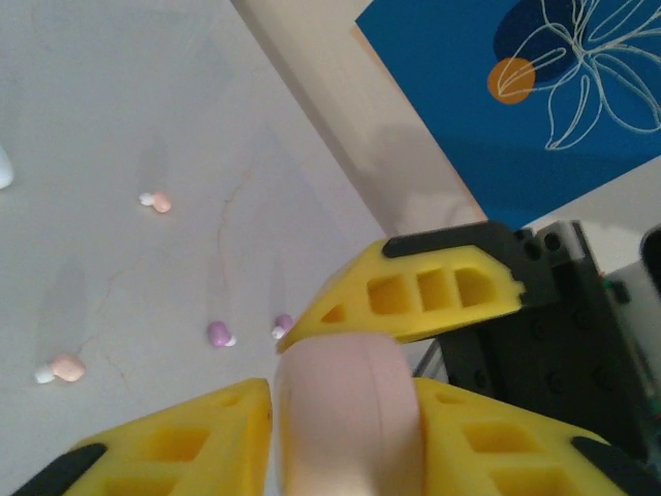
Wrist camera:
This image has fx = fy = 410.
true distance the spot at (558,230) to the spot at (423,317) (centimeters) = 6
true distance the spot at (528,202) to the spot at (270,323) (centimeters) = 43
true distance the spot at (563,322) to the spot at (552,26) (centimeters) = 56
